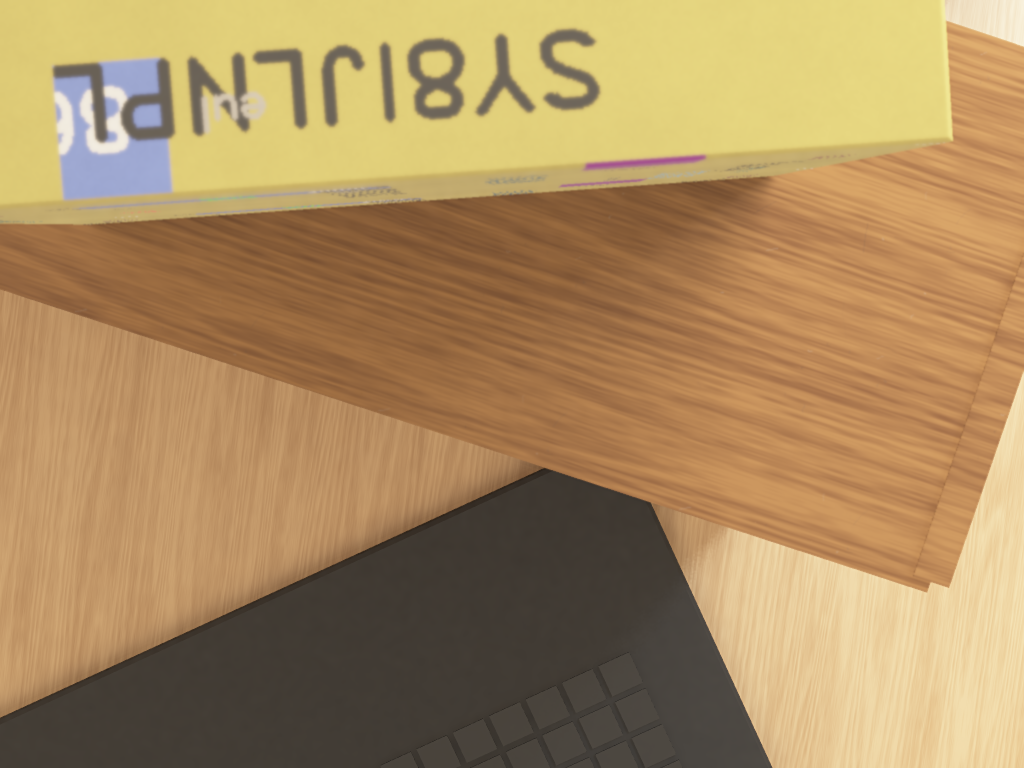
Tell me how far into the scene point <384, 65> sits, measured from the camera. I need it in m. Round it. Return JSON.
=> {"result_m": 0.42}
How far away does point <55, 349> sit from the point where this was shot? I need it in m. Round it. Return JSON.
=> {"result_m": 1.09}
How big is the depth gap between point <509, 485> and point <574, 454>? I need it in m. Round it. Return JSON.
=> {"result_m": 0.39}
